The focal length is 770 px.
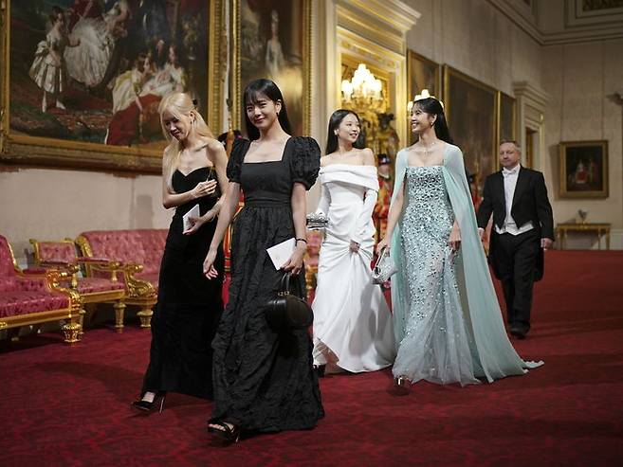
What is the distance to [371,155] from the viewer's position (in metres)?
5.84

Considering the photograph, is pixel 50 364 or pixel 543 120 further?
pixel 543 120

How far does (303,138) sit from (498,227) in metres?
3.77

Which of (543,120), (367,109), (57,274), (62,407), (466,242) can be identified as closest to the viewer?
(62,407)

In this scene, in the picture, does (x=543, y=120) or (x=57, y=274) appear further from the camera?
(x=543, y=120)

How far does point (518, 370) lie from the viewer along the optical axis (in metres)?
5.29

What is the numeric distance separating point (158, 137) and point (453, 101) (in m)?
10.4

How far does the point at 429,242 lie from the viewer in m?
5.22

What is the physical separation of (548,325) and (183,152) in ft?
16.1

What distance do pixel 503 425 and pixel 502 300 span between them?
6.28 meters

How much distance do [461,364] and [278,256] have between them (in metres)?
1.87

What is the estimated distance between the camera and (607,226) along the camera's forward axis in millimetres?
23521

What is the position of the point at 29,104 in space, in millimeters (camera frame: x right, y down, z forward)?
(-2659, -1218, 7252)

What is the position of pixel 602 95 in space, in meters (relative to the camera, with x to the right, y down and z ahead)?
(9.35, -4.45, 24.68)

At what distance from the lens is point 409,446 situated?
3612 millimetres

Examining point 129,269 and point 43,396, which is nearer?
point 43,396

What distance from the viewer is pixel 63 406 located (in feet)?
14.6

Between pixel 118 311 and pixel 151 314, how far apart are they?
0.33 meters

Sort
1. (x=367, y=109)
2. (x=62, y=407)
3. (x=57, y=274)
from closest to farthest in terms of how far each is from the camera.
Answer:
(x=62, y=407), (x=57, y=274), (x=367, y=109)

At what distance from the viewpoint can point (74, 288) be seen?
23.1 ft

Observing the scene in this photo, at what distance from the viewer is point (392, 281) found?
545cm

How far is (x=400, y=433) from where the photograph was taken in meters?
3.85

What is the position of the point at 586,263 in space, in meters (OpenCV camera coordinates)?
(6.20, 0.68, 17.32)
